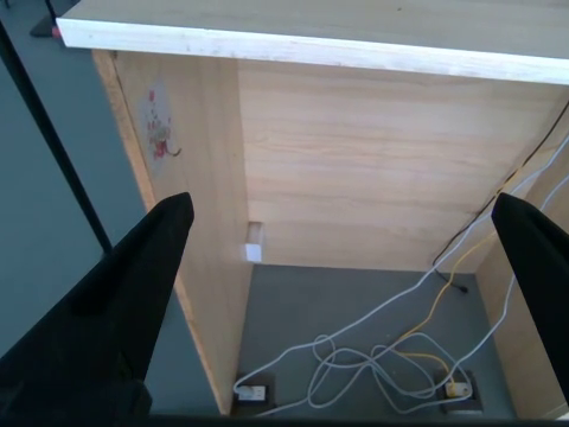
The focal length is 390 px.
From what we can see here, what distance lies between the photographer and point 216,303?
74.7cm

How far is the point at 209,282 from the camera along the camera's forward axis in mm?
674

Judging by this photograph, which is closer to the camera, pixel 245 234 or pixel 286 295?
pixel 245 234

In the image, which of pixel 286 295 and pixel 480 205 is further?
pixel 286 295

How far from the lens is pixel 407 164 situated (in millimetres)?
967

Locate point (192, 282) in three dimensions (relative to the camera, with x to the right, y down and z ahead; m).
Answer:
(-0.125, 0.096, 0.561)

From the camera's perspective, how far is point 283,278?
127.6 centimetres

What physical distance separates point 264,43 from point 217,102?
16.40 inches

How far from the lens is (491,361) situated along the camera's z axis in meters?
1.103

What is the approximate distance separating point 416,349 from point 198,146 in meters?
0.912

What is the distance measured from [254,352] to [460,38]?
3.369 ft

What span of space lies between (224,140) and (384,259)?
73.6 centimetres

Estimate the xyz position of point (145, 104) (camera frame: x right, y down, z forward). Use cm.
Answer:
(-11.2, -8.8, 33.5)

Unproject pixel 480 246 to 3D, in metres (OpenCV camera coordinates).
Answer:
(0.600, 0.099, 1.171)

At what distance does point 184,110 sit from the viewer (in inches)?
17.85

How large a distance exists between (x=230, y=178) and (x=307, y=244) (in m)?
0.485

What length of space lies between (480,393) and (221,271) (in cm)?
81.6

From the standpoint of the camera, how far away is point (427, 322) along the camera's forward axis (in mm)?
1175

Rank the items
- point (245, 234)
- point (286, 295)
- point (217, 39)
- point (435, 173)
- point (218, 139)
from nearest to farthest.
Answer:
point (217, 39) → point (218, 139) → point (435, 173) → point (245, 234) → point (286, 295)

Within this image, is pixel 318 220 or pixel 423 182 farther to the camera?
pixel 318 220

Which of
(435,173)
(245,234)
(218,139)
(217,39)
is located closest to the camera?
(217,39)

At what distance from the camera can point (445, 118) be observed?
2.837 ft

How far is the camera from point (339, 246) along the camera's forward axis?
1217 millimetres
